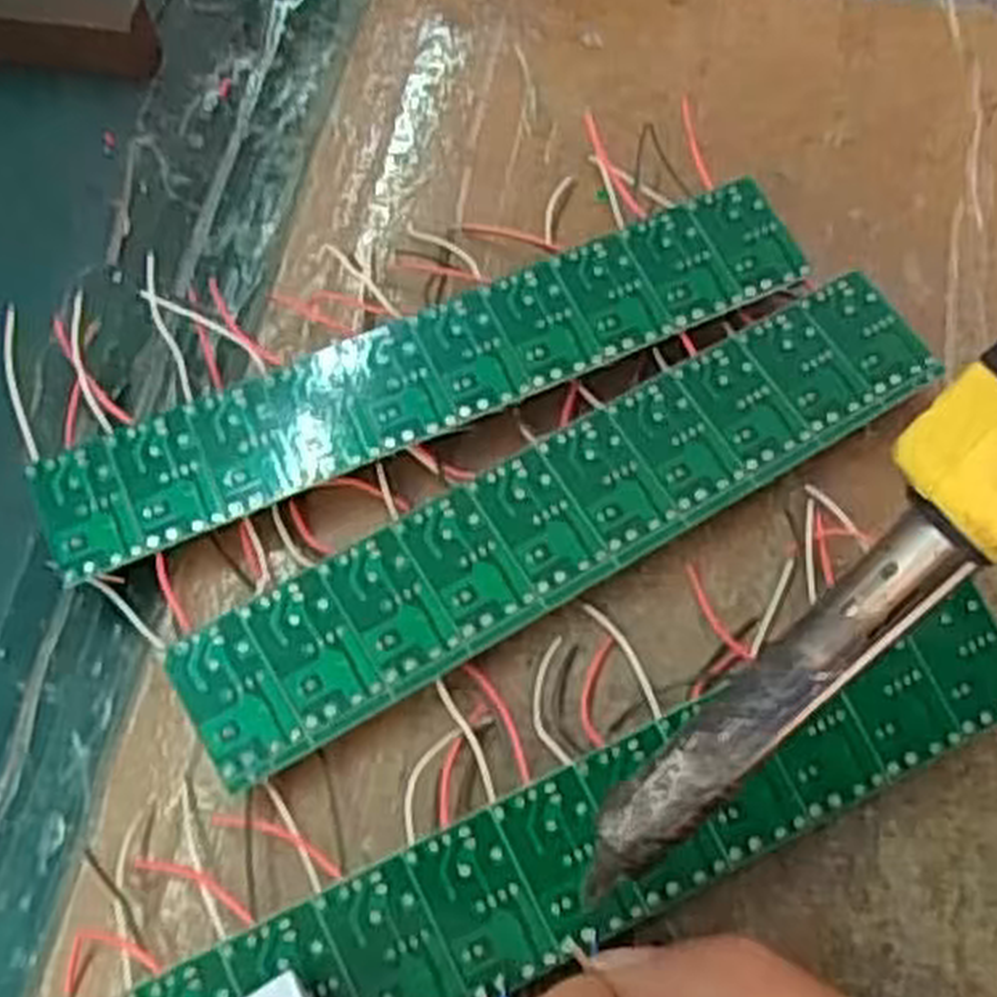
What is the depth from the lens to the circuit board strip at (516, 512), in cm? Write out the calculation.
Edge pixels: (192, 730), (903, 318)
Real span across the view ~ 20.5 cm
Apparent span = sqrt((903 - 192)**2 + (730 - 318)**2) = 822 px
Focal length ~ 1200 px
Depth = focal length * real span / apparent span = 1200 * 20.5 / 822 = 29.9 cm
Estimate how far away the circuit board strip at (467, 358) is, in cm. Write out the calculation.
Edge pixels: (44, 529), (784, 222)
Real span across the view ~ 20.9 cm
Apparent span = sqrt((784 - 44)**2 + (529 - 222)**2) = 801 px
Depth = focal length * real span / apparent span = 1200 * 20.9 / 801 = 31.3 cm
